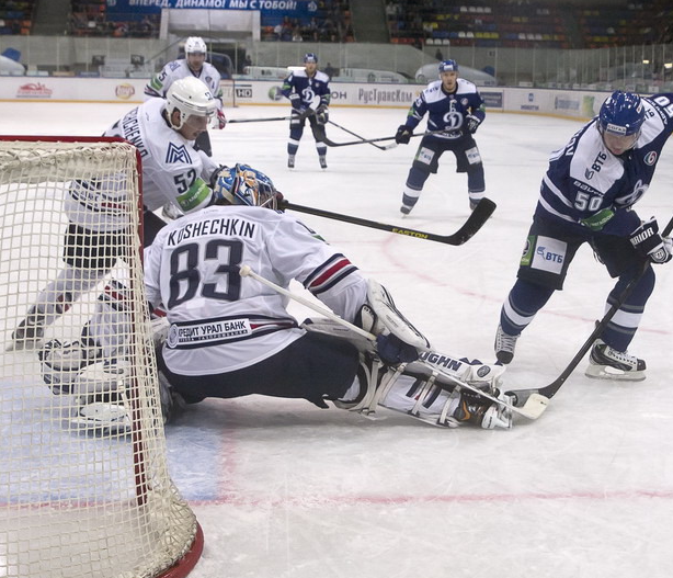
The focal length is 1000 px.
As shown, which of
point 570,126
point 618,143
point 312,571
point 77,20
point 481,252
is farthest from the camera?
point 77,20

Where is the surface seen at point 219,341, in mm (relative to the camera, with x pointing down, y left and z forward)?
(149, 330, 2829)

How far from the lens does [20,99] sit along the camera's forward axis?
2014cm

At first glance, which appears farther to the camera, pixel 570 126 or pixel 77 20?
pixel 77 20

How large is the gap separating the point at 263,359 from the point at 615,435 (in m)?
1.12

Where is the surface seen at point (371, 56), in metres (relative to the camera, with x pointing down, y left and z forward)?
(-4.94, -0.74, 21.35)

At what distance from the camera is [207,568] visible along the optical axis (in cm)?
218

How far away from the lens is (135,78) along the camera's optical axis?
2081cm

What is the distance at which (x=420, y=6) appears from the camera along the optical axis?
26.8m

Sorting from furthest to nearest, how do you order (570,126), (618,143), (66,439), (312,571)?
(570,126), (618,143), (66,439), (312,571)

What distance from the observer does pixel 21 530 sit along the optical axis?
227cm

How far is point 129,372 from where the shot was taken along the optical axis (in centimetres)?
227

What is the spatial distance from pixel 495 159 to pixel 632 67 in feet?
21.7

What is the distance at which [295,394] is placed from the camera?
293 cm

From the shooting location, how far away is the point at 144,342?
2265 mm

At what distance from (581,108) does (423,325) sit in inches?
591

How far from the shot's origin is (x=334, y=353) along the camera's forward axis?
2898 mm

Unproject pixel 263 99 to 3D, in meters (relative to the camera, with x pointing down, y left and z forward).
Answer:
(-3.91, 1.50, 20.75)

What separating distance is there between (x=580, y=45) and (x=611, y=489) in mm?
25123

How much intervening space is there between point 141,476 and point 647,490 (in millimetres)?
1331

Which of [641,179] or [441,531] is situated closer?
[441,531]

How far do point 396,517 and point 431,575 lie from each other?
311 millimetres

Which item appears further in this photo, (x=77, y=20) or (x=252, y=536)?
(x=77, y=20)
